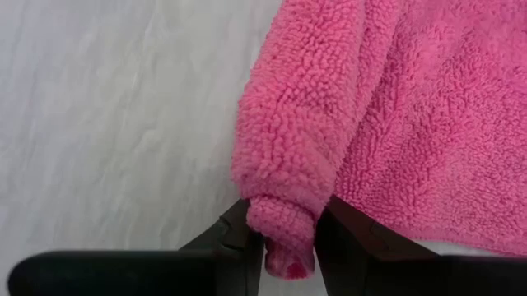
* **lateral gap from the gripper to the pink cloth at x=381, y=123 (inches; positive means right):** 1.5
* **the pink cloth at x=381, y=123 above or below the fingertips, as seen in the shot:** above
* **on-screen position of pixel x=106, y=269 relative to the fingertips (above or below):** below
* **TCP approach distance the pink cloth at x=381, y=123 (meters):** 0.014
